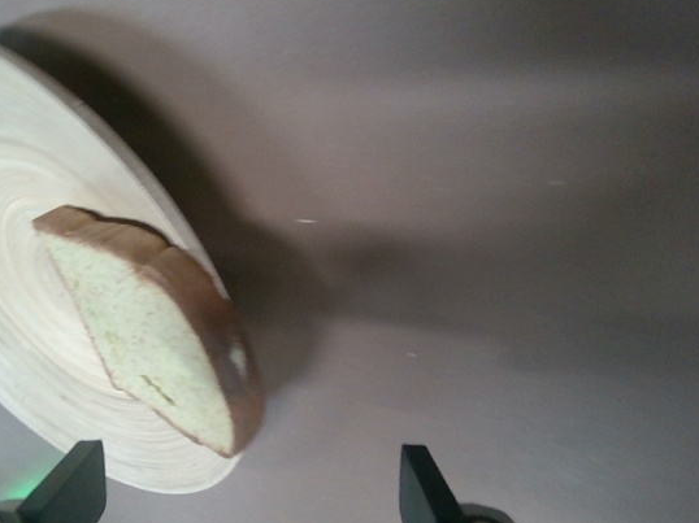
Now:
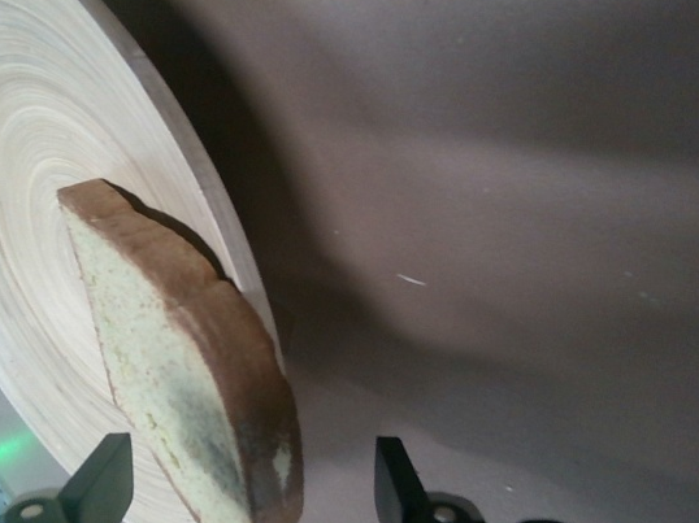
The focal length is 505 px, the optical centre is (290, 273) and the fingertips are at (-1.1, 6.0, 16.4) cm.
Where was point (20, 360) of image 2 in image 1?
[23, 382]
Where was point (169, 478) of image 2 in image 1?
[170, 422]
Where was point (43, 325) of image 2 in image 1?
[38, 346]
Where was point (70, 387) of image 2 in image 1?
[73, 393]
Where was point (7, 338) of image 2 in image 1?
[7, 366]
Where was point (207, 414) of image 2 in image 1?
[179, 339]
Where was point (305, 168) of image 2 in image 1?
[214, 159]
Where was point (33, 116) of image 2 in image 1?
out of view
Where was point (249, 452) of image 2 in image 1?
[213, 351]
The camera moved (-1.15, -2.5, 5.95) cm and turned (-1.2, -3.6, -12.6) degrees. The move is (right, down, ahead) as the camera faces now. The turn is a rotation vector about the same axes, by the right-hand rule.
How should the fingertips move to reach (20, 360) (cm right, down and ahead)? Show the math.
Match in image 1: (23, 382)
Lens distortion: small
Corrected for the turn = (23, 382) rotated by (1.2, 3.6, 12.6) degrees = (47, 313)
Shift in y = 313 - 360 = -47 px
Pixels from centre = 313 - 273 = 40 px
Depth = (focal length * move down - pixels from centre * move ahead) / shift = (505 * (-2.5) - 40 * 5.95) / (-47) = (-1262.5 - 238) / (-47) = -1500.5 / (-47) = 31.9 cm
Right of the camera ~ -17.3 cm
Down from the camera ~ 5.6 cm
Offset = (right, down, depth) - fingertips = (-17.3, 5.6, 31.9) - (-1.1, 6.0, 16.4) = (-16.2, -0.4, 15.5) cm
Would closing now pinch that exact spot? no
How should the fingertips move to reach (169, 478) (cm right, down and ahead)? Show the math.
Match in image 1: (170, 422)
Lens distortion: small
Corrected for the turn = (170, 422) rotated by (1.2, 3.6, 12.6) degrees = (176, 383)
Shift in y = 383 - 478 = -95 px
Pixels from centre = 383 - 273 = 110 px
Depth = (focal length * move down - pixels from centre * move ahead) / shift = (505 * (-2.5) - 110 * 5.95) / (-95) = (-1262.5 - 654.5) / (-95) = -1917 / (-95) = 20.2 cm
Right of the camera = (x - centre x) * depth / focal length = (169 - 290) * 20.2 / 505 = -4.8 cm
Down from the camera = (y - centre y) * depth / focal length = (478 - 273) * 20.2 / 505 = 8.2 cm
Offset = (right, down, depth) - fingertips = (-4.8, 8.2, 20.2) - (-1.1, 6.0, 16.4) = (-3.7, 2.2, 3.8) cm
Would closing now pinch that exact spot? no
